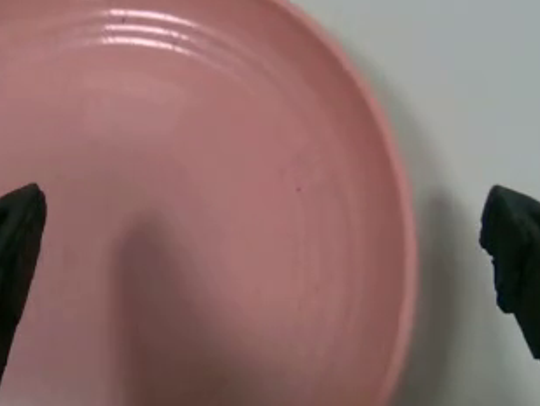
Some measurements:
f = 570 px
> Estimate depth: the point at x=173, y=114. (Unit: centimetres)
~15.0 centimetres.
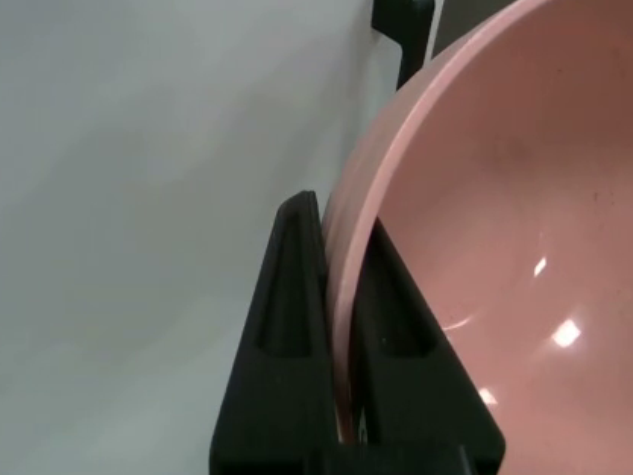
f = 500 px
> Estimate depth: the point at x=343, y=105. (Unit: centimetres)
~26.3 centimetres.
